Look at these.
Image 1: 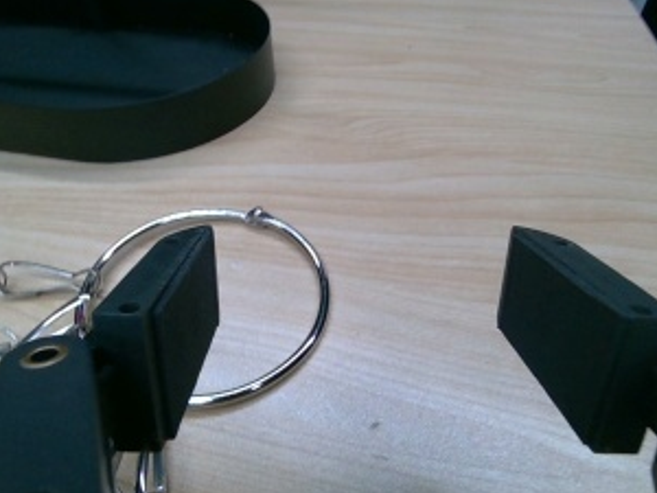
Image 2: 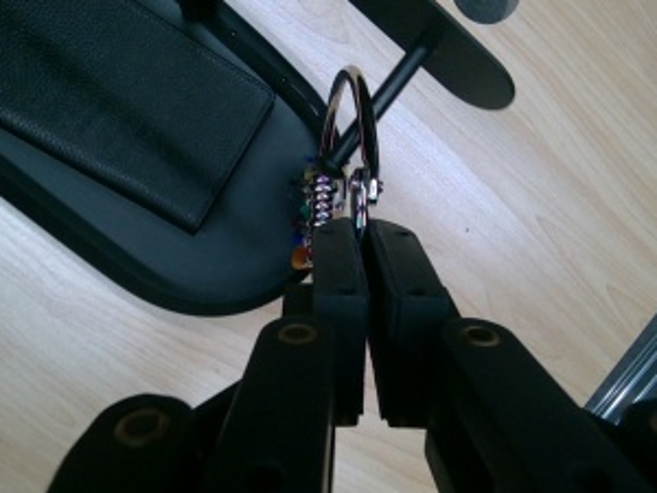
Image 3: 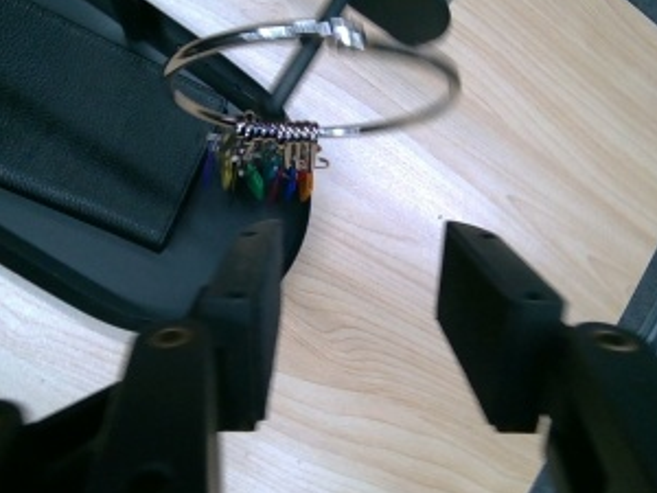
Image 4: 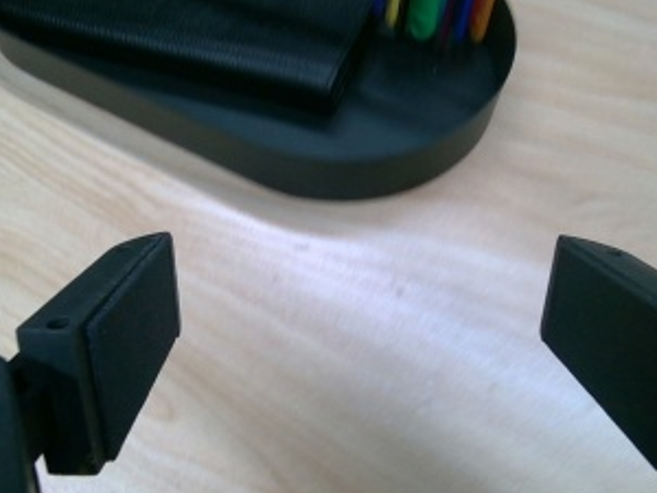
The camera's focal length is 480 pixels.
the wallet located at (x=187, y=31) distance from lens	226 mm
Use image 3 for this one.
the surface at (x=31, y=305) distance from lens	265 mm
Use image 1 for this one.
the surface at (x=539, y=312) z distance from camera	87 mm
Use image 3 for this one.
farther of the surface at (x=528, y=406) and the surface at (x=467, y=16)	the surface at (x=467, y=16)
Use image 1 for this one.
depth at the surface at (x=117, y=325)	65 mm
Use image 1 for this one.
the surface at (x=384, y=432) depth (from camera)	136 mm
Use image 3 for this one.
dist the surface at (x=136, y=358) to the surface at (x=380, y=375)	258 mm
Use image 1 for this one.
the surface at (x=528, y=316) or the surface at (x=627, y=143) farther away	the surface at (x=627, y=143)
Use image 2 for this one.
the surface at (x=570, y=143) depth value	328 mm
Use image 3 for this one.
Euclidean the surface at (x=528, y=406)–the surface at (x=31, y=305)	273 mm
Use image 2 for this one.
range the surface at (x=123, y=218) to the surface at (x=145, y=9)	121 mm
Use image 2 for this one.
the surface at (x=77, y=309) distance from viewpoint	283 mm
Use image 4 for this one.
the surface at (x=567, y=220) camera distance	196 mm
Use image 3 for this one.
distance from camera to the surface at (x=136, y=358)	66 mm
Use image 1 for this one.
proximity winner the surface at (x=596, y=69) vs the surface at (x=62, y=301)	the surface at (x=62, y=301)
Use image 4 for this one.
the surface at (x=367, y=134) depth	216 mm
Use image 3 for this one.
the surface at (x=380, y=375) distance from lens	308 mm
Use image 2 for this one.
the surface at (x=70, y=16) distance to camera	265 mm
